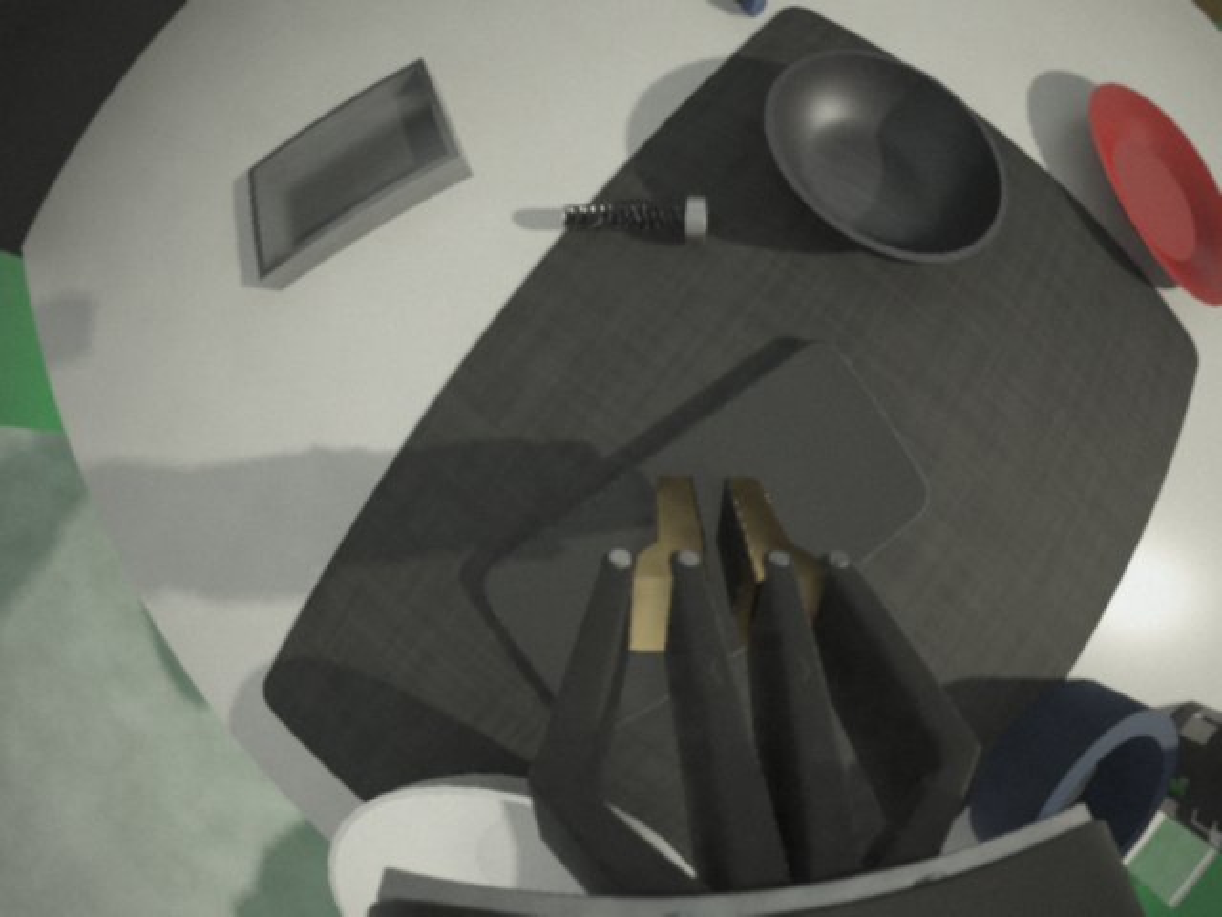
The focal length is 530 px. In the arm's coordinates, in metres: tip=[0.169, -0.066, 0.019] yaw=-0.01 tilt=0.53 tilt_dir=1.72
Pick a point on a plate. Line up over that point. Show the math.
Plate: at (1144, 197)
Going straight down, the gripper lands at: (701, 506)
Offset right in the image ≈ 0.264 m
Offset up in the image ≈ 0.168 m
Image right, in the arm's axes = (cos(yaw), sin(yaw)) = (cos(-0.01), sin(-0.01)) = (1.000, -0.010)
Image up, in the arm's axes = (-sin(yaw), cos(yaw)) = (0.010, 1.000)
Move = offset right × image right + offset up × image up = 0.264 × (1.000, -0.010) + 0.168 × (0.010, 1.000) = (0.266, 0.165) m
Goal = tip + move = (0.169, -0.066) + (0.266, 0.165) = (0.435, 0.099) m
Length of the move = √(0.266² + 0.165²) = 0.313 m
Lined up before the move (within 0.02 m)? 0.313 ≥ 0.02, so no
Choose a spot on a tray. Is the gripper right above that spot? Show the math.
Tray: at (352, 172)
Going straight down, the gripper lands at: (701, 506)
Offset right in the image ≈ -0.163 m
Offset up in the image ≈ 0.153 m
Image right, in the arm's axes = (cos(yaw), sin(yaw)) = (cos(-0.01), sin(-0.01)) = (1.000, -0.010)
Image up, in the arm's axes = (-sin(yaw), cos(yaw)) = (0.010, 1.000)
Move = offset right × image right + offset up × image up = -0.163 × (1.000, -0.010) + 0.153 × (0.010, 1.000) = (-0.161, 0.155) m
Goal = tip + move = (0.169, -0.066) + (-0.161, 0.155) = (0.008, 0.089) m
Length of the move = √((-0.161)² + 0.155²) = 0.223 m
Lined up (within 0.02 m)? 0.223 ≥ 0.02, so no
